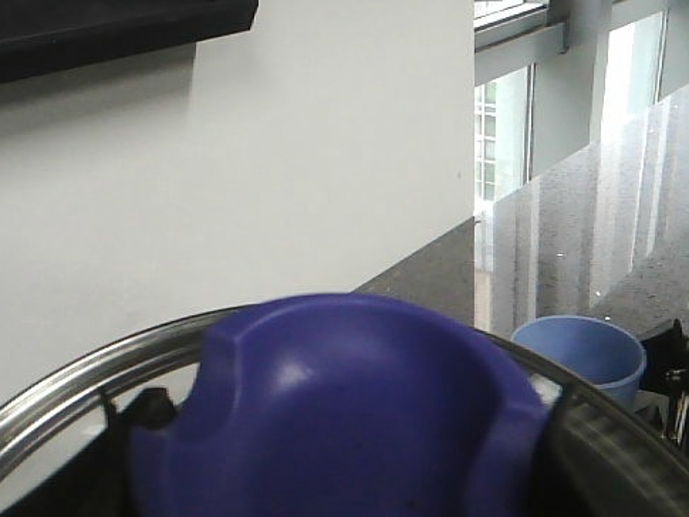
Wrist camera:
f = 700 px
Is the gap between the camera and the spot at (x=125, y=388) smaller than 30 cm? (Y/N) Y.
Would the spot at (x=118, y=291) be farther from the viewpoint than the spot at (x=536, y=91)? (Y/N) N.
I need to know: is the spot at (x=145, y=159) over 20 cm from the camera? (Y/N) Y.
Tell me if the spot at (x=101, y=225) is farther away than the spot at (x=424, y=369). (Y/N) Y.
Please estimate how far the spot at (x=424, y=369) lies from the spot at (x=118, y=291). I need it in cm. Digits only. 44.6
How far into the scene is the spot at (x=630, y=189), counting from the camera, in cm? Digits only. 92.7
